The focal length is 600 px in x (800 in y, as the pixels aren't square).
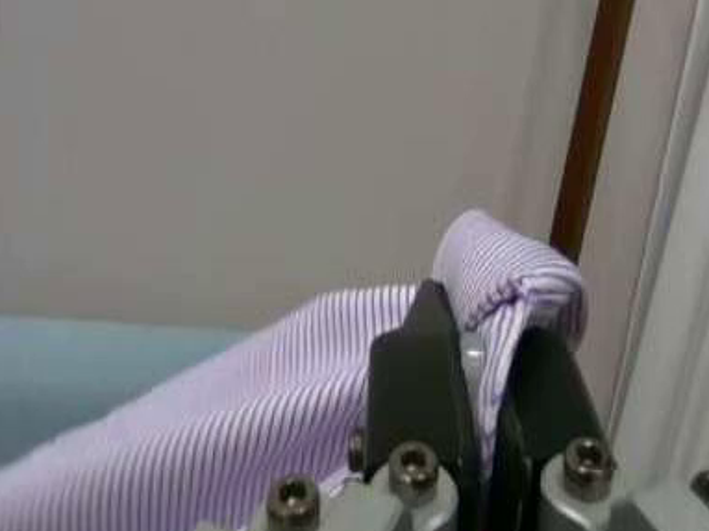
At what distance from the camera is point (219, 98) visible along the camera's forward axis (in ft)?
2.303

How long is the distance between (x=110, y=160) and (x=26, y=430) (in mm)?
232

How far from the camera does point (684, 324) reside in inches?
45.74

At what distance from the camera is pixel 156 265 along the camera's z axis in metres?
0.705

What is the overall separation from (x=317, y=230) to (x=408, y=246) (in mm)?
142

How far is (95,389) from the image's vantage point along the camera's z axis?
55.6 centimetres

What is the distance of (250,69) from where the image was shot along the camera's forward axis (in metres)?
0.712

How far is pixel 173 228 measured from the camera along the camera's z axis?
2.315 feet

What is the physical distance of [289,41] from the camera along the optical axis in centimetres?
72.6

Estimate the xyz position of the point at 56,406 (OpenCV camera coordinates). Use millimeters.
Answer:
(-260, 93, 540)

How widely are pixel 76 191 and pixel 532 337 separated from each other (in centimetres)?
63.0

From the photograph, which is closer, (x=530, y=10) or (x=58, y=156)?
(x=58, y=156)

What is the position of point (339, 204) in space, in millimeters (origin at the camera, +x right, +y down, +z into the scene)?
(-17, -58, 792)

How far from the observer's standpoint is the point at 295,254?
77.9 cm

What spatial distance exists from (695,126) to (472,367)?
1.186m

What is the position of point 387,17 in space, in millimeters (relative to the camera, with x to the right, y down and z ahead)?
(44, -233, 777)

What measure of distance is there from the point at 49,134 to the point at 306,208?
0.938 ft

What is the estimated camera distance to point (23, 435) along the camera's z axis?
53.0 centimetres

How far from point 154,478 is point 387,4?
691 millimetres
